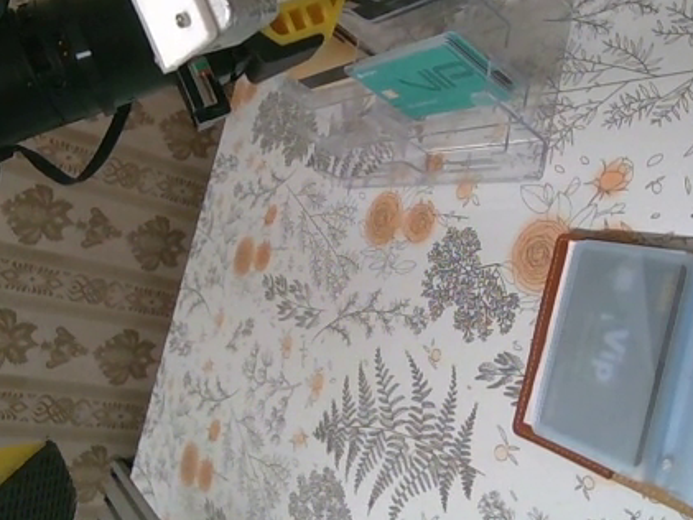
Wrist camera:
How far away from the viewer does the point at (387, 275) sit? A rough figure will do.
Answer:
approx. 441 mm
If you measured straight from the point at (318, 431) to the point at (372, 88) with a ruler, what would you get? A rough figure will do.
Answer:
approx. 243 mm
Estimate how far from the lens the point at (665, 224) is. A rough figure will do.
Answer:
approx. 282 mm
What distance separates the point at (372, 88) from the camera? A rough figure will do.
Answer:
approx. 392 mm
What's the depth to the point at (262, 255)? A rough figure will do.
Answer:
approx. 602 mm
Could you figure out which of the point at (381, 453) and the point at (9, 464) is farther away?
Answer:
the point at (381, 453)
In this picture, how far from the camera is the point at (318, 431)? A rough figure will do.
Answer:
approx. 468 mm
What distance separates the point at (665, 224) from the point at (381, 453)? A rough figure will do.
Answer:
approx. 222 mm
